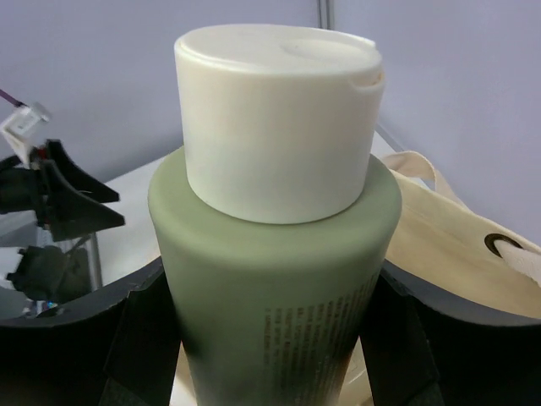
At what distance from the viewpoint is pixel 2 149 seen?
2.356 ft

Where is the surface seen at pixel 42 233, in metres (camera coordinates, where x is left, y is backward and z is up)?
(0.552, -0.782, -0.065)

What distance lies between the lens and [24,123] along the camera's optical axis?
0.379 metres

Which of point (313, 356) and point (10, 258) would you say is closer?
point (313, 356)

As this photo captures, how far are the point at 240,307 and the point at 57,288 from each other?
0.679m

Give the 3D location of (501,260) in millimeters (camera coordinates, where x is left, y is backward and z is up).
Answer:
(-172, -247, -40)

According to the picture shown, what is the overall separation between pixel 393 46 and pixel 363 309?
630 mm

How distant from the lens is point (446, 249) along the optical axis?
29.9 cm

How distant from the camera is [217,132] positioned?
0.066 metres

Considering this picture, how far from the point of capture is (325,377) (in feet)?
0.342

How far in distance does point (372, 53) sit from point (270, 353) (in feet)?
0.255

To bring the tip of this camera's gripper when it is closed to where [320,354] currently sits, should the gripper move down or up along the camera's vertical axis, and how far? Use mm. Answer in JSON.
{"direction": "down", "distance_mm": 23}

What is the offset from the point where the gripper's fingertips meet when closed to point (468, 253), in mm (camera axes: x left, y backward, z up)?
(-165, -126, -20)

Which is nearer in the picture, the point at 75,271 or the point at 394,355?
the point at 394,355

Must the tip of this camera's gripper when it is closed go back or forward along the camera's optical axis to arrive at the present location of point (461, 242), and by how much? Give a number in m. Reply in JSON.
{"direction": "forward", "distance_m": 0.124}

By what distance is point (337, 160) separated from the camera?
0.070 m

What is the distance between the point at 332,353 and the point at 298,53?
3.17 inches

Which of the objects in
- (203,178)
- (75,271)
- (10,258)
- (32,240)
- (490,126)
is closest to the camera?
(203,178)

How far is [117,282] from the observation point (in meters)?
0.098

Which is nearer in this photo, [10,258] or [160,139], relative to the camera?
[10,258]

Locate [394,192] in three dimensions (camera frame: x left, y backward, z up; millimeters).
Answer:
(-32, -87, 4)

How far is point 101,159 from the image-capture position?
2.757 ft

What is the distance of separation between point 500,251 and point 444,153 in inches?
16.44

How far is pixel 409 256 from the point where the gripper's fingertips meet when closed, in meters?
0.259

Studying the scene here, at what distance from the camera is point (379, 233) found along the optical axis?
0.076 m

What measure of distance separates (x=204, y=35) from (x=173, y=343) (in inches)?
3.93

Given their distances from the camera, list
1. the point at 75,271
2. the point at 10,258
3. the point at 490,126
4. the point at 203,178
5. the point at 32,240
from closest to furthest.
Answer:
the point at 203,178
the point at 490,126
the point at 10,258
the point at 75,271
the point at 32,240
